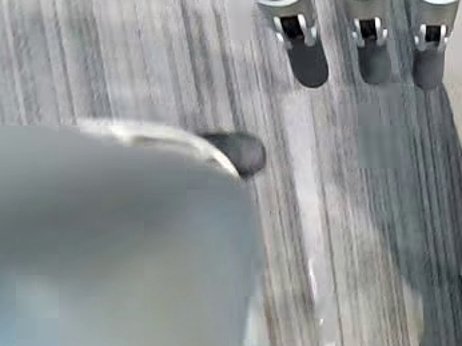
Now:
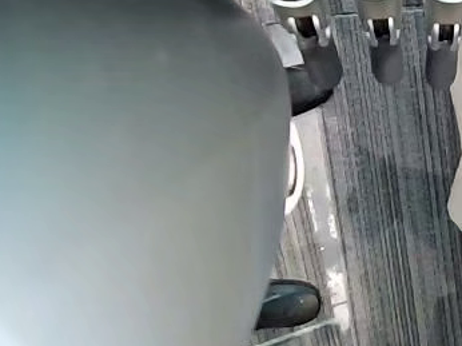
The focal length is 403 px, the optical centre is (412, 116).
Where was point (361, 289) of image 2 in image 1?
out of view
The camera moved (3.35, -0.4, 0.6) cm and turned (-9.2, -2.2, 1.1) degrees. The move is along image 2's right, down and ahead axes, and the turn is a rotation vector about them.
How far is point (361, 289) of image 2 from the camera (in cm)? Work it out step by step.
Match in image 1: out of view, so can't triangulate
Depth ≈ 65.3 cm
